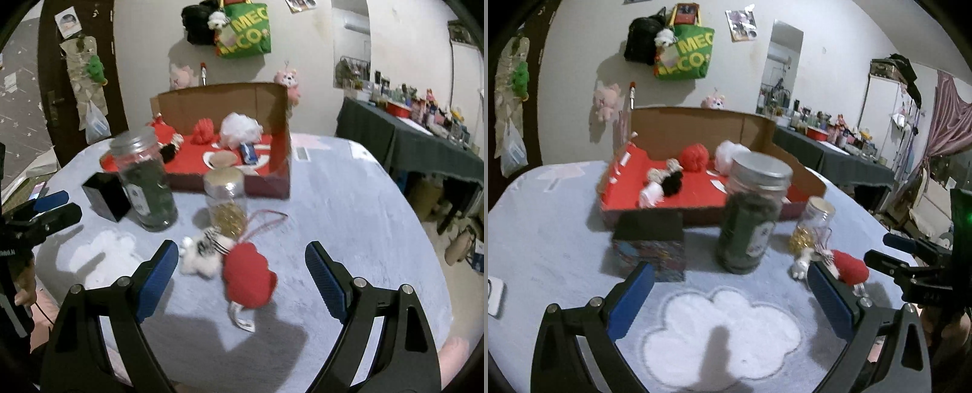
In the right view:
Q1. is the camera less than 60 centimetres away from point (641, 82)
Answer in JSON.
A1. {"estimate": false}

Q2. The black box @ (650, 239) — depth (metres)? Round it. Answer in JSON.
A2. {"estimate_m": 0.14}

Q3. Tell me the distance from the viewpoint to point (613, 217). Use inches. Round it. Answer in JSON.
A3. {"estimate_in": 8}

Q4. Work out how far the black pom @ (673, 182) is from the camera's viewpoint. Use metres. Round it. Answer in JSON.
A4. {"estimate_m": 0.31}

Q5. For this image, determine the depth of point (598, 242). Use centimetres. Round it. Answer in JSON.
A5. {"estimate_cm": 20}

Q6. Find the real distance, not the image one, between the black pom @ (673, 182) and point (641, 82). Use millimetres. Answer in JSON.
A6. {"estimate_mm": 1106}

